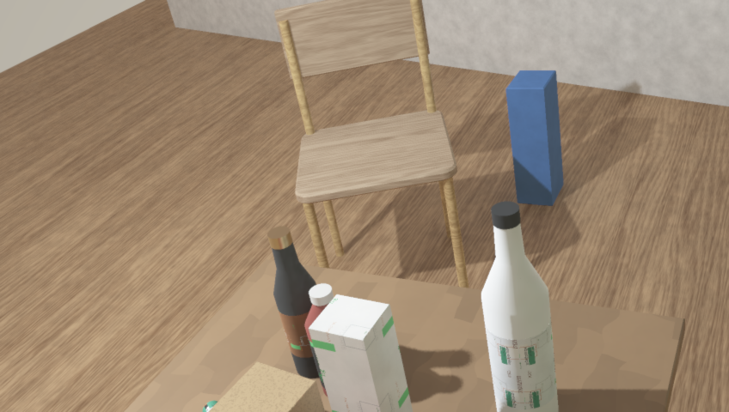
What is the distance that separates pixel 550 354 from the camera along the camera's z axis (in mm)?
903

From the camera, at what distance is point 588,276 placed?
7.454 ft

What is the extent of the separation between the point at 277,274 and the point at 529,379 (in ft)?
1.167

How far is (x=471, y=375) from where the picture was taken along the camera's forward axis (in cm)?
104.9

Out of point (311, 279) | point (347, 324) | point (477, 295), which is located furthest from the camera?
point (477, 295)

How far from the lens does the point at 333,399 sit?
36.44 inches

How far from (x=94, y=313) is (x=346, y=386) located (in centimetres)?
191.4

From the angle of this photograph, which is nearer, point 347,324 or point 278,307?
point 347,324

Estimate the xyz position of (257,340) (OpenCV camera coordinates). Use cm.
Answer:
(-16.6, 20.9, 120.1)

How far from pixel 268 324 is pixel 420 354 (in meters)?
0.265

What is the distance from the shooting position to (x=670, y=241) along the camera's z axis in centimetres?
234.4

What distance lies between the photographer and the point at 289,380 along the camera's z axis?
990 millimetres

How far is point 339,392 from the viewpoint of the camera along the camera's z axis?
913 mm

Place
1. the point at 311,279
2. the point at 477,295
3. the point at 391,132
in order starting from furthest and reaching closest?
1. the point at 391,132
2. the point at 477,295
3. the point at 311,279

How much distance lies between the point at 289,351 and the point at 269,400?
0.200 metres

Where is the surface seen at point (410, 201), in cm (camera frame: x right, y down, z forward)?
(16.9, -1.7, 284.3)

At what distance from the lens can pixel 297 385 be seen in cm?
97.9

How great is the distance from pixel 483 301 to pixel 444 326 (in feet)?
0.903

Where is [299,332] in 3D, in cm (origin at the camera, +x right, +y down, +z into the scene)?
(-8.9, 17.4, 106.0)

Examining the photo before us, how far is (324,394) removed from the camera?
1.070 meters

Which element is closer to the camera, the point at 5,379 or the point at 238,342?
the point at 238,342

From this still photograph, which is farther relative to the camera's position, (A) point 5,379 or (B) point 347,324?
(A) point 5,379

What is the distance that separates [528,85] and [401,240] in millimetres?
661
